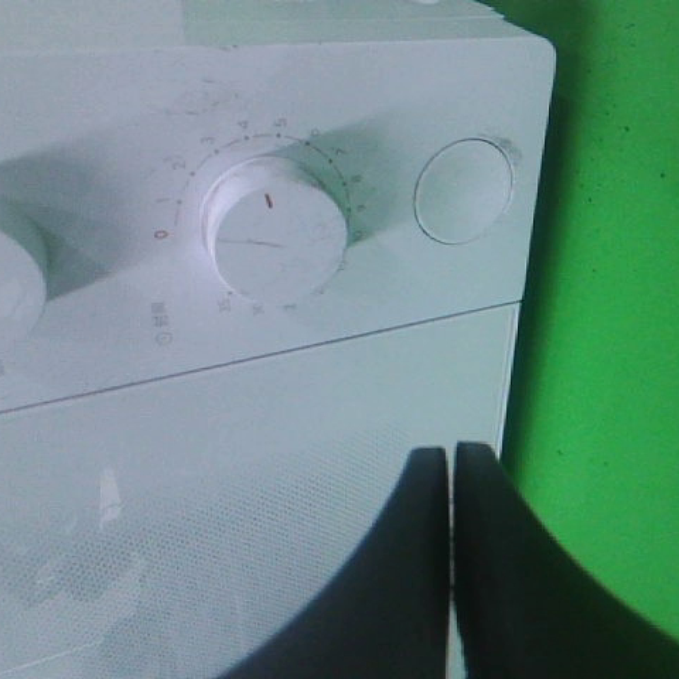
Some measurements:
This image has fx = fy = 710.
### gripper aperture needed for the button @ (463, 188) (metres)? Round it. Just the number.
0.03

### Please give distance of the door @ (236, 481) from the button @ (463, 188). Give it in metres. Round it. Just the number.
0.13

